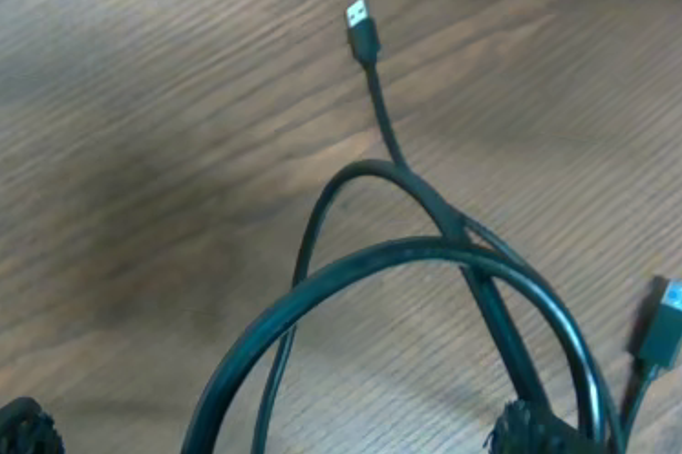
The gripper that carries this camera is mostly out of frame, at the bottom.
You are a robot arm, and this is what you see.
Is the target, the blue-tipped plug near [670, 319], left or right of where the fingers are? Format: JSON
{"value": "right"}
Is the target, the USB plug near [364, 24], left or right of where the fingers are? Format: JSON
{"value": "right"}
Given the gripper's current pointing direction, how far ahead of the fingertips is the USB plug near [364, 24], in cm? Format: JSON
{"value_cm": 25.8}
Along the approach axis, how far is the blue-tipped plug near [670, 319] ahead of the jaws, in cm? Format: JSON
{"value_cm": 14.9}
